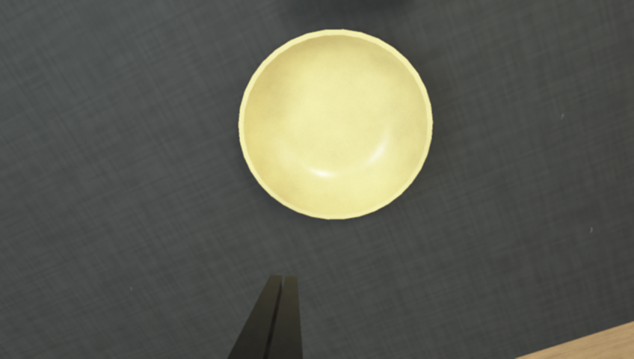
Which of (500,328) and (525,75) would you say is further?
(500,328)

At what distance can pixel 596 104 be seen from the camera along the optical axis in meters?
0.32

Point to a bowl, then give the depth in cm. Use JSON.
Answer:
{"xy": [335, 124], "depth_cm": 32.6}

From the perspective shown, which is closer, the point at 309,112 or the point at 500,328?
the point at 309,112

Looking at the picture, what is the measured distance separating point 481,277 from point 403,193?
0.10 meters

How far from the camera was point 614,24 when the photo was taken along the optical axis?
11.81 inches

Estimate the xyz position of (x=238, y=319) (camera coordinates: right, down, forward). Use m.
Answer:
(-0.070, 0.125, 0.393)

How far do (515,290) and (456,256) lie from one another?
0.06 metres

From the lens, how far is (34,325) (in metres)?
0.40

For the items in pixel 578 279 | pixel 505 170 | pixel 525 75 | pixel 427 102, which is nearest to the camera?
pixel 427 102

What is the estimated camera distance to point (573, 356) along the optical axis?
132.9 centimetres

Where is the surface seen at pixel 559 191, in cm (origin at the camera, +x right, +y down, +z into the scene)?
(18.9, 1.0, 34.2)

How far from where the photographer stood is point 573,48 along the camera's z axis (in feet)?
1.00

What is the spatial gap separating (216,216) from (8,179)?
0.17 m

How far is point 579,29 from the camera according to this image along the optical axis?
30.2cm

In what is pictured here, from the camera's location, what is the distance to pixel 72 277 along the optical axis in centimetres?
38.3

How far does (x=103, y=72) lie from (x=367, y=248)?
0.800 ft

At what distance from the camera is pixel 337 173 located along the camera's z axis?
0.34 metres
